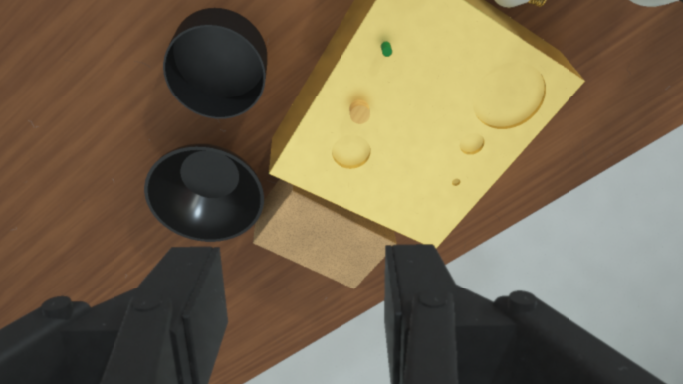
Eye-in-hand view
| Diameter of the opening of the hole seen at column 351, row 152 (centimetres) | 3.1 |
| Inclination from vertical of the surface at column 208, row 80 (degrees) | 90 |
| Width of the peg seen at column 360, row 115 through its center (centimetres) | 1.5 |
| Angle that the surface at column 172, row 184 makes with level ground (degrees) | 49 |
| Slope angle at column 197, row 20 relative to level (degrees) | 90 |
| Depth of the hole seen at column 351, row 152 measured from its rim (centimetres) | 0.5 |
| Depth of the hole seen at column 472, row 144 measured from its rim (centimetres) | 0.4 |
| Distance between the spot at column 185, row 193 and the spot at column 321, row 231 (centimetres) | 12.7 |
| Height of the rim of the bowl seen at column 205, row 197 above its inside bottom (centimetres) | 3.3 |
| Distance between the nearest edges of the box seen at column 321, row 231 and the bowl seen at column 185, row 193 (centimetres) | 0.6 |
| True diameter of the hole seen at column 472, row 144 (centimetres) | 2.0 |
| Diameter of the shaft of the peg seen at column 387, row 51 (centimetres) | 0.7 |
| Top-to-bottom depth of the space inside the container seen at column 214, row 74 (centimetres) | 3.3 |
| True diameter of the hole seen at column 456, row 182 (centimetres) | 0.7 |
